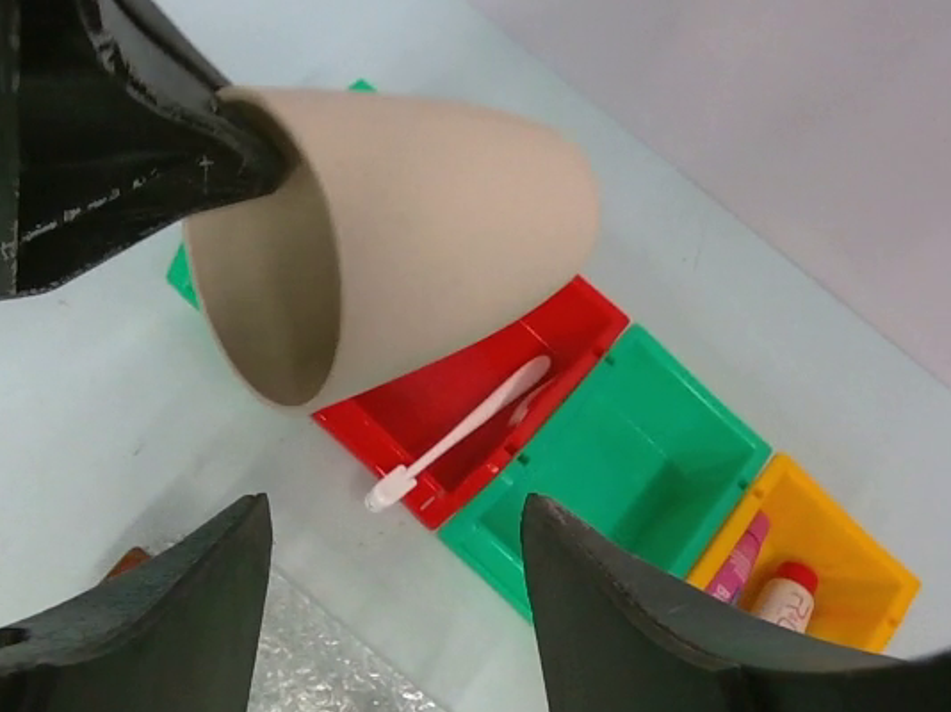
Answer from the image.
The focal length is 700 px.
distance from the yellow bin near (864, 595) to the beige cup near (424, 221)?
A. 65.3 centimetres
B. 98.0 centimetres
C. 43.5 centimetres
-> C. 43.5 centimetres
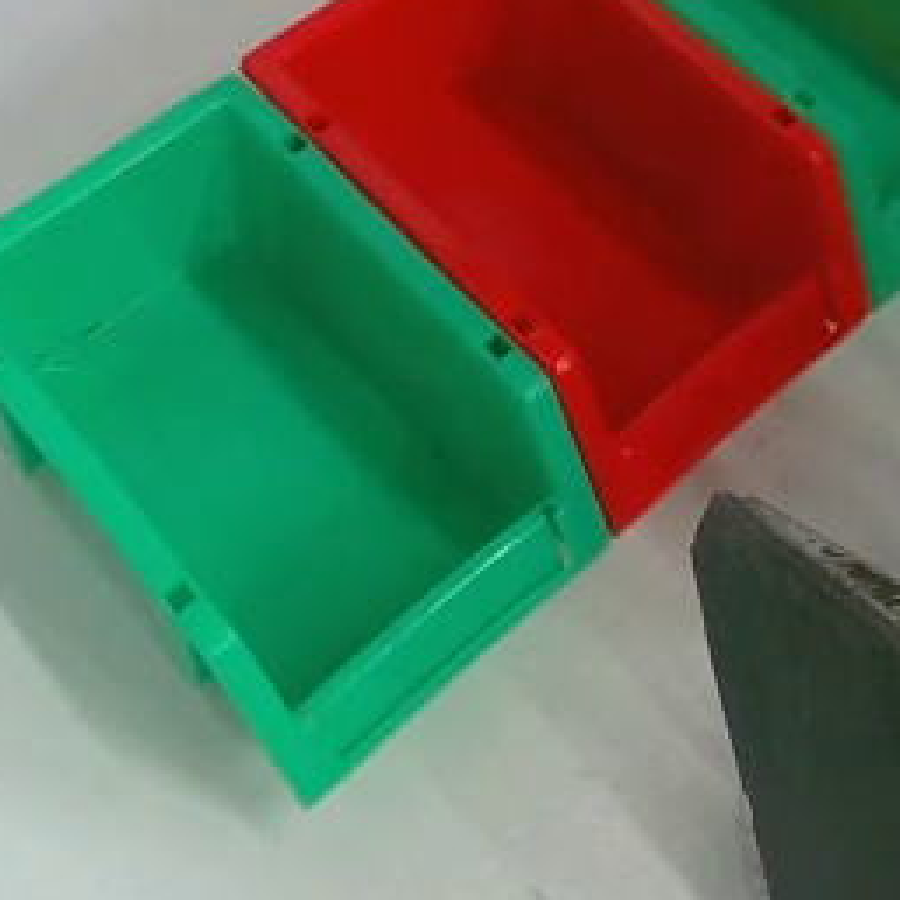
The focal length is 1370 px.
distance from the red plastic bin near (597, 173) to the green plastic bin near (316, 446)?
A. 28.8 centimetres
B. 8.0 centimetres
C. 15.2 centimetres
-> C. 15.2 centimetres
